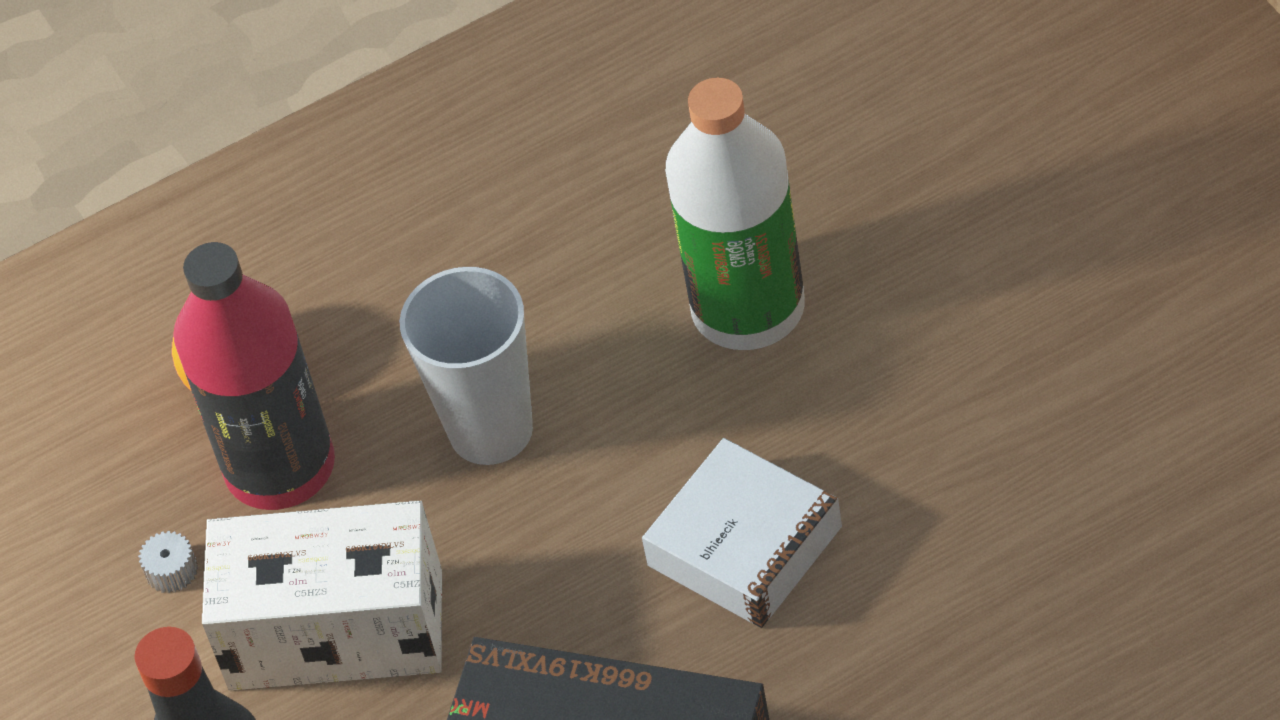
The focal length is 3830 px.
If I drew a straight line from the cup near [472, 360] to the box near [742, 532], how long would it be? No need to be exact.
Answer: 0.2 m
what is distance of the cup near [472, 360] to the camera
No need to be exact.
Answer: 2.2 m
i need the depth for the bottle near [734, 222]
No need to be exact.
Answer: 2.1 m
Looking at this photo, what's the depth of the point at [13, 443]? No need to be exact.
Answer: 2.2 m
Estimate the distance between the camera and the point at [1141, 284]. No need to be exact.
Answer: 2.2 m
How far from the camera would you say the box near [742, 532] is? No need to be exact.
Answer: 2.1 m
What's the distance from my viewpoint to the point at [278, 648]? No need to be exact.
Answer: 2.1 m
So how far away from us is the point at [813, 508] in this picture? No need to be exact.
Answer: 2.1 m
